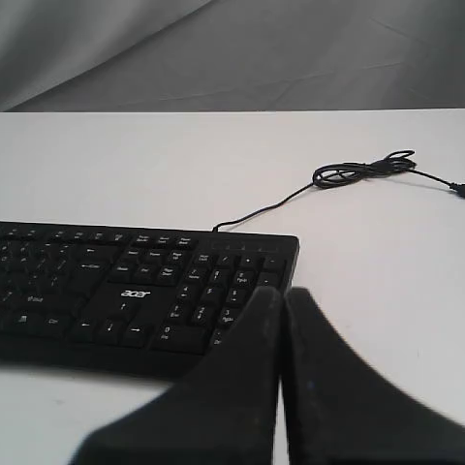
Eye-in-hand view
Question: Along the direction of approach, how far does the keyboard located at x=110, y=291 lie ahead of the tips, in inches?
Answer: 9.0

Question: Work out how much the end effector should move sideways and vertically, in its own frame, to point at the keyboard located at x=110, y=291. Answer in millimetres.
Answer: left 126 / down 113

